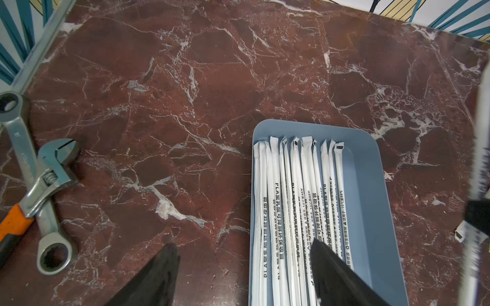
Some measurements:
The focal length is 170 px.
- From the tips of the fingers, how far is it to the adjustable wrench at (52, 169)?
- approximately 25.0 cm
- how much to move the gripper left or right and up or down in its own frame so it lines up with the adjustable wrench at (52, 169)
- left by 22.4 cm, down by 2.0 cm
